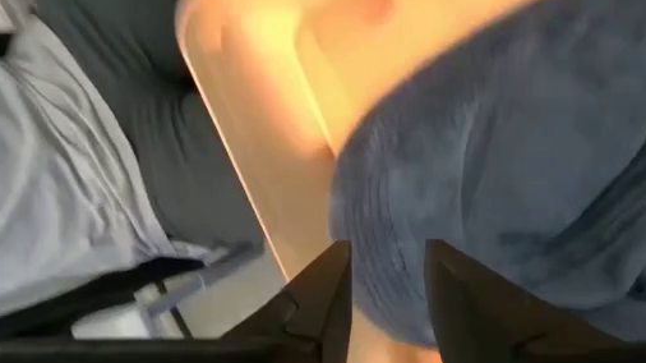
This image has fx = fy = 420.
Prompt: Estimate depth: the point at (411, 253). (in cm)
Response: ~16.7cm.

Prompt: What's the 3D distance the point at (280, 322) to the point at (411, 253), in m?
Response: ~0.112m.

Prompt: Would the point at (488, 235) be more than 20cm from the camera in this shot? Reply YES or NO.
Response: NO.

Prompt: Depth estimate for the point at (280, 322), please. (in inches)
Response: ~2.5in.

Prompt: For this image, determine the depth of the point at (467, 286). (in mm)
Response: ~74mm.

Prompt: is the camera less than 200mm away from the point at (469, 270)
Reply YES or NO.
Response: YES.

